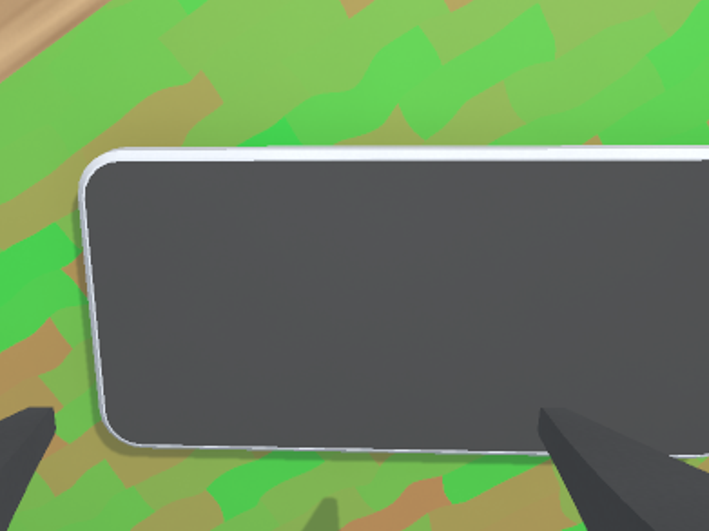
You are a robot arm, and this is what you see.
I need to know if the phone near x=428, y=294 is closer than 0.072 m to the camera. No
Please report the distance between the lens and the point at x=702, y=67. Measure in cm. About 14.3 cm
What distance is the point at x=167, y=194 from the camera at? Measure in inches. About 5.4 in
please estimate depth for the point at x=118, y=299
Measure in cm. About 14.3 cm
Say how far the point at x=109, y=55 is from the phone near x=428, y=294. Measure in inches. About 3.3 in
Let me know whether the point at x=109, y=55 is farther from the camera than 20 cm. No
